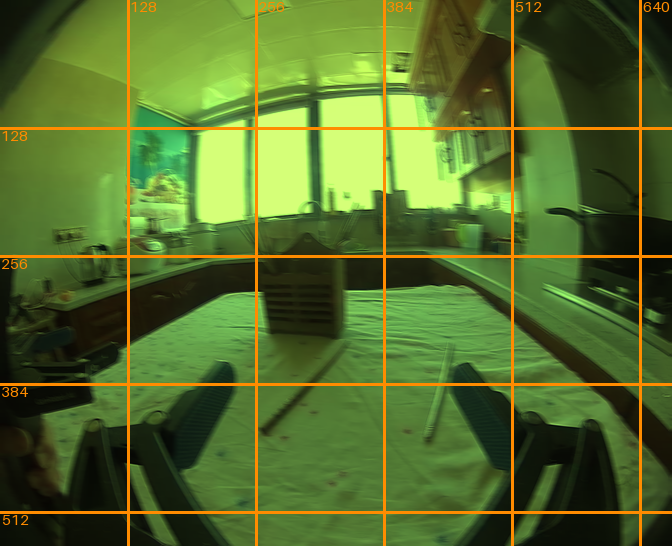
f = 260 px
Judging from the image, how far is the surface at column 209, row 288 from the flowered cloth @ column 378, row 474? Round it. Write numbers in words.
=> one hundred seventy-seven centimetres
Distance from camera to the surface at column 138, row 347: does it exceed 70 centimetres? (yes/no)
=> no
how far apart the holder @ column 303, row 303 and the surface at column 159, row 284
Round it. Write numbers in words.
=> one hundred sixteen centimetres
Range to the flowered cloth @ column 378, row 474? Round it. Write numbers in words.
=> seventeen centimetres
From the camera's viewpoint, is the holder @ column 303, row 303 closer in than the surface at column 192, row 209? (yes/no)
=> yes
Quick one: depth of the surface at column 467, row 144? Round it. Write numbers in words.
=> one hundred twenty-one centimetres
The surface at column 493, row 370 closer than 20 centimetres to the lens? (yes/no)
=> no
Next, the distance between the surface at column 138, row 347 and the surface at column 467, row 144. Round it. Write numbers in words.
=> one hundred sixty-nine centimetres
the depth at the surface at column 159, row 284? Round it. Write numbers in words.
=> one hundred sixteen centimetres
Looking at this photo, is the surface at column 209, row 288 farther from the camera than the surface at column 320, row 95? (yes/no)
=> no
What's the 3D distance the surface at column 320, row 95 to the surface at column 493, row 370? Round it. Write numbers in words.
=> two hundred fifty-eight centimetres
